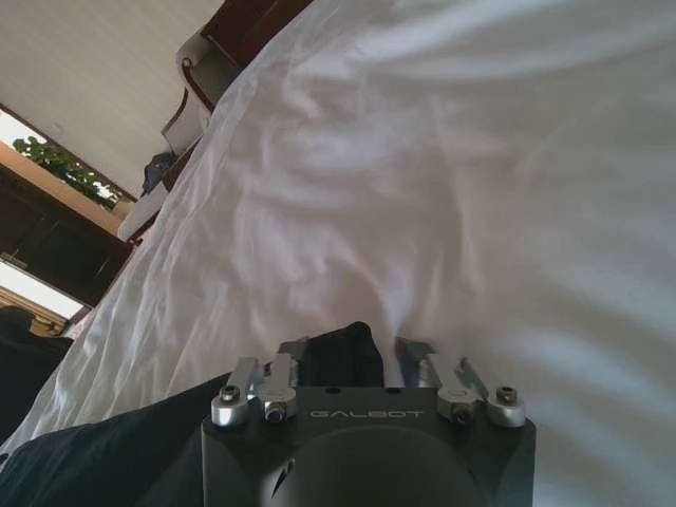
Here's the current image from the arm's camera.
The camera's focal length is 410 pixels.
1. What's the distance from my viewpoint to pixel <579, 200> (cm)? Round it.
Roughly 18 cm.
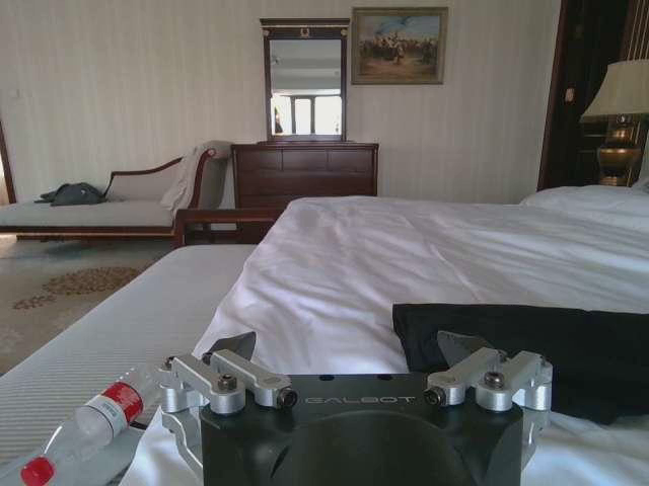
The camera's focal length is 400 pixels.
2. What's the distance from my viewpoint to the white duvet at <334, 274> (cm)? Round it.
Roughly 73 cm.
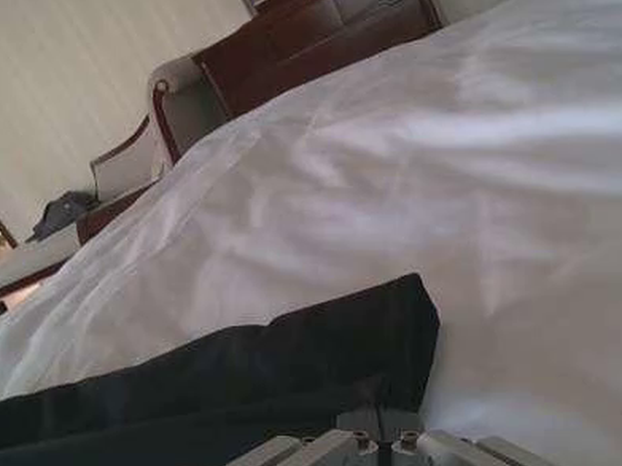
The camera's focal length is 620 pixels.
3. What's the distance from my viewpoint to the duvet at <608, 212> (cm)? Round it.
Roughly 34 cm.
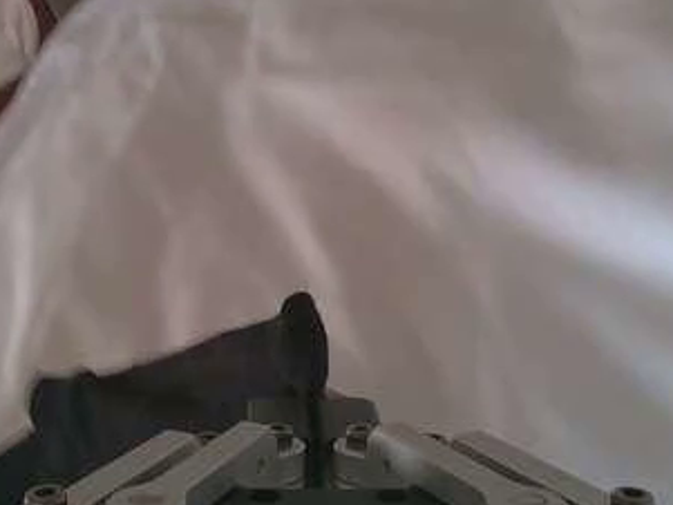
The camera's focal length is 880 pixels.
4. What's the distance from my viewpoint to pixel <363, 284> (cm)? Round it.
Roughly 43 cm.
